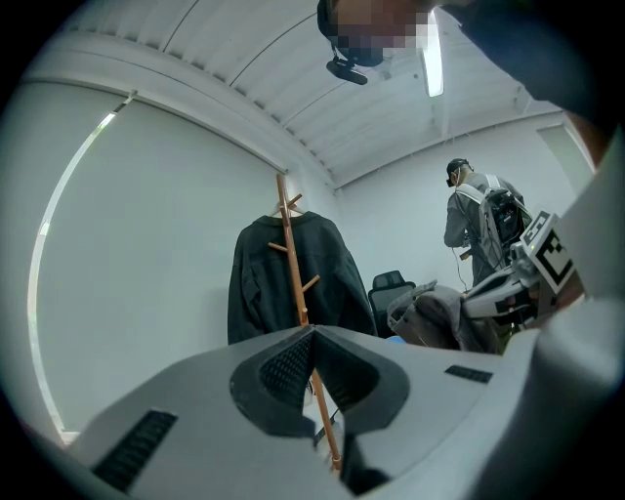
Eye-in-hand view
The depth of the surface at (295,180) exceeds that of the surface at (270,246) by 1.15 metres.
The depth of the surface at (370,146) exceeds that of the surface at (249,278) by 1.52 metres.
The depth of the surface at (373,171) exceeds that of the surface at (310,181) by 0.44 metres.
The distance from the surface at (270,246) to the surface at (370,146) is 2.47 metres.
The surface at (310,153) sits 2.01 metres from the camera.
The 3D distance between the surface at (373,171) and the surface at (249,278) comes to 2.72 metres.
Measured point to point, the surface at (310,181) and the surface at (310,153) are 0.52 metres apart.
